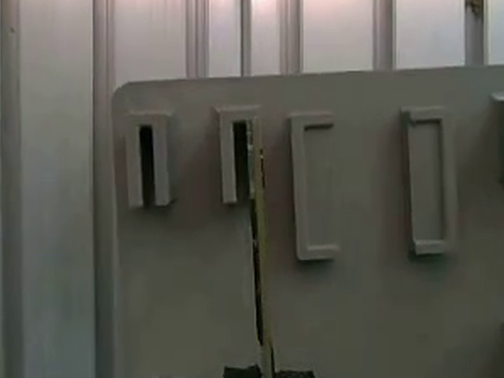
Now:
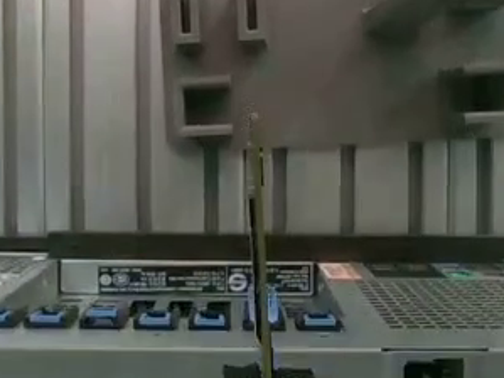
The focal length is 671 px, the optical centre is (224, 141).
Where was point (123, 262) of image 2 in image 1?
out of view
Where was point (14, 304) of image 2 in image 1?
out of view
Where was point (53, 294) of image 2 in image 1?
out of view
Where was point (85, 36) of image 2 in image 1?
out of view
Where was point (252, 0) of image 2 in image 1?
out of view
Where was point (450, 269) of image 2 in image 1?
out of view
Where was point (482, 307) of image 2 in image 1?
out of view
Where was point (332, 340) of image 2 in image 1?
out of view
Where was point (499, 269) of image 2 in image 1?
out of view
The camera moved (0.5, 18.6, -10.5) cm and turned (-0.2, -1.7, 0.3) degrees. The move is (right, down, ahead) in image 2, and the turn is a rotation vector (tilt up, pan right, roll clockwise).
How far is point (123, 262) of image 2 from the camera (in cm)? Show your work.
Match in image 1: out of view, so can't triangulate
Estimated depth ≈ 37.6 cm
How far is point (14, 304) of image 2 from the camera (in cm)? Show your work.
Match in image 1: out of view, so can't triangulate
Estimated depth ≈ 29.6 cm
